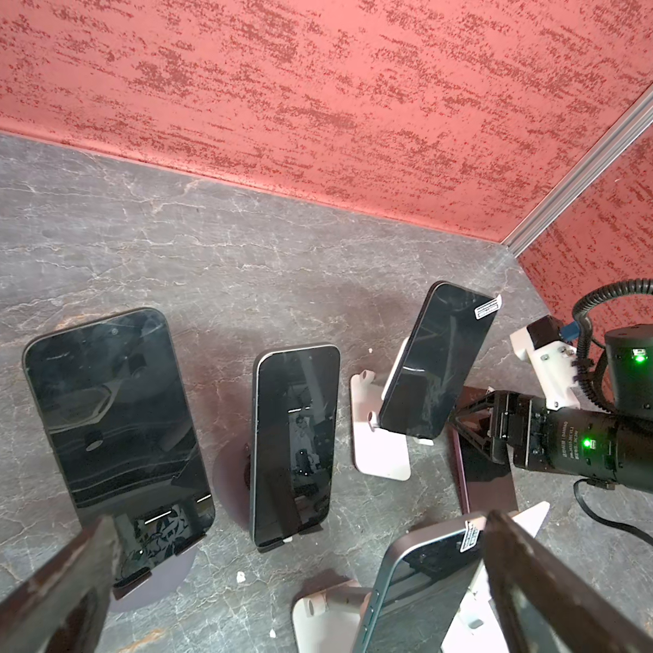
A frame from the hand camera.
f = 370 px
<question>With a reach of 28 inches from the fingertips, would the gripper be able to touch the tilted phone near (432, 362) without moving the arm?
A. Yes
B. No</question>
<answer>A</answer>
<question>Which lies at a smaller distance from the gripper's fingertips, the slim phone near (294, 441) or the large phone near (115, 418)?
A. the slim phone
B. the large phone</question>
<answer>B</answer>
